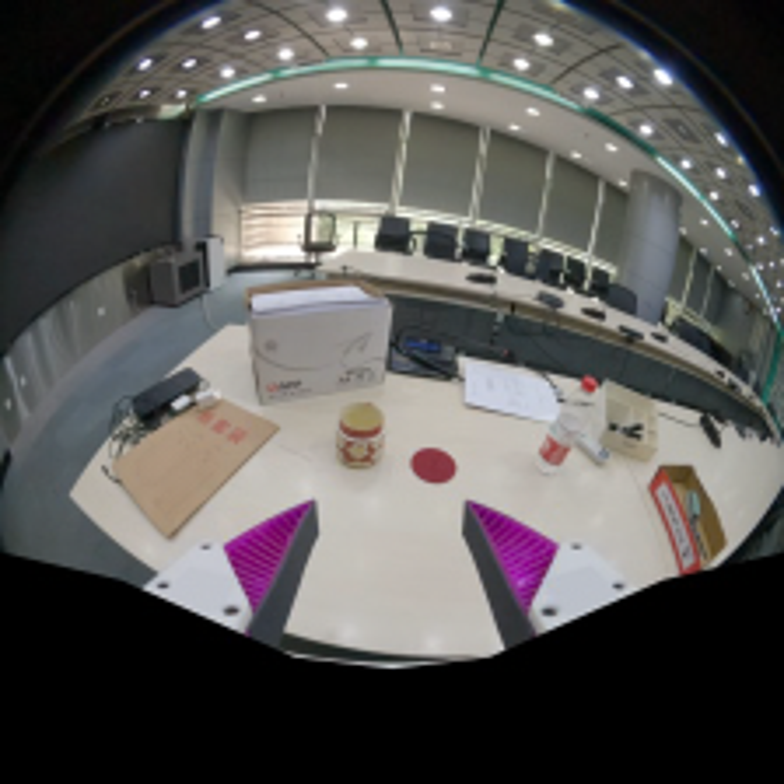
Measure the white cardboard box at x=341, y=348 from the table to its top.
approximately 8.2 in
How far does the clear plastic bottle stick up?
approximately 8.7 in
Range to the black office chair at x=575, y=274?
approximately 194.4 in
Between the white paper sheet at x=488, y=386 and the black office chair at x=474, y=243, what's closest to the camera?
the white paper sheet
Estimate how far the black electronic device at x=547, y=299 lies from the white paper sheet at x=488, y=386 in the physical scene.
approximately 58.0 in
